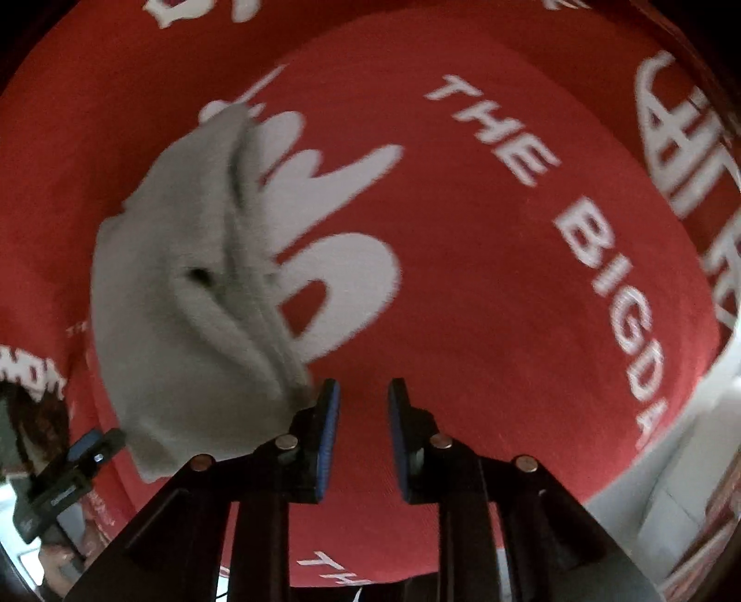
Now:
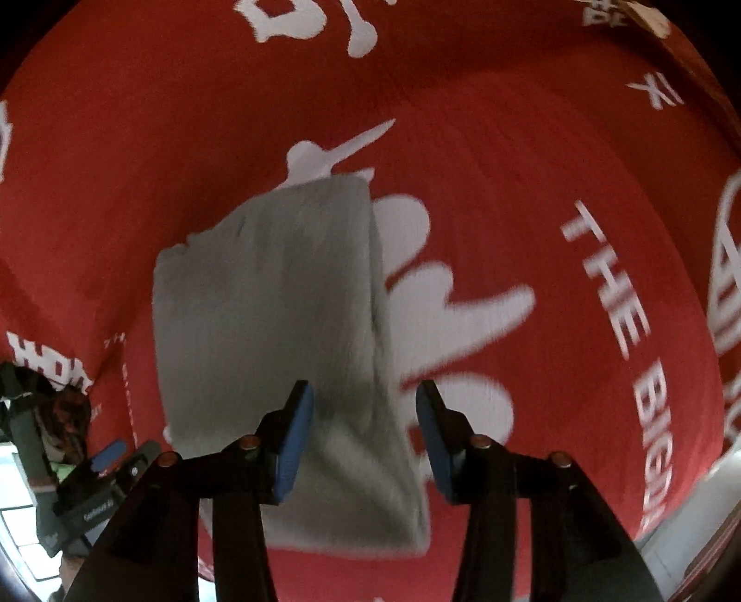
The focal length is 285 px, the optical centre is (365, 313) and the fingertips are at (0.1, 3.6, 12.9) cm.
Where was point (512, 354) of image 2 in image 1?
[382, 203]
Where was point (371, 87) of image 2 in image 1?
[262, 43]
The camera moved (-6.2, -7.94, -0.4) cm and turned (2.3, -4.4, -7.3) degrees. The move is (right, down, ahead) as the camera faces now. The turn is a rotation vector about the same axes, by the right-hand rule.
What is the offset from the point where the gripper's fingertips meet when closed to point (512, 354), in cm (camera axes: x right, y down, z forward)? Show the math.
Same point in image 1: (382, 203)
Lens distortion: large, but it has little effect on this depth
Without the rotation = (382, 203) rotated by (-2.3, 4.4, 7.3) degrees = (417, 219)
Parallax in y = 219 − 354 = -135 px
Pixels from centre = 219 − 313 = -94 px
Depth = (focal length × move down − pixels from centre × move ahead) / parallax = (285 × (-7.94) − (-94) × (-0.4)) / (-135) = (-2262.9 − 37.6) / (-135) = -2300.5 / (-135) = 17.0 cm
Right of the camera ≈ 9.8 cm
Down from the camera ≈ 2.7 cm
Offset = (right, down, depth) − fingertips = (9.8, 2.7, 17.0) − (0.1, 3.6, 12.9) = (9.7, -0.9, 4.1) cm
Would closing now pinch that exact spot? no
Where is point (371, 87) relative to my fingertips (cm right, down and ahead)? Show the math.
Same point in image 1: (262, 43)
Lens distortion: too large to triangulate
Depth ≈ 19.9 cm
Right of the camera ≈ 0.6 cm
Down from the camera ≈ -20.6 cm
Offset = (right, down, depth) − fingertips = (0.6, -20.6, 19.9) − (0.1, 3.6, 12.9) = (0.5, -24.2, 7.0) cm
Would closing now pinch that exact spot? no
